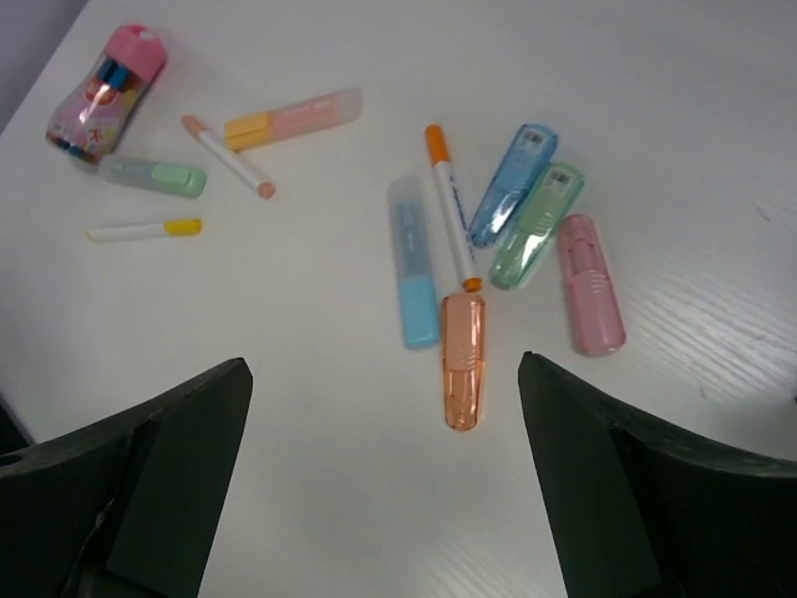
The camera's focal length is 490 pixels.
Question: Is the tool tip left of the pink cap at (599, 330)? (Y/N)
Answer: Y

Question: What is the depth gap between the gripper fingertips and the pink cap at (599, 330), along the approach direction only?
Answer: Approximately 0.085 metres

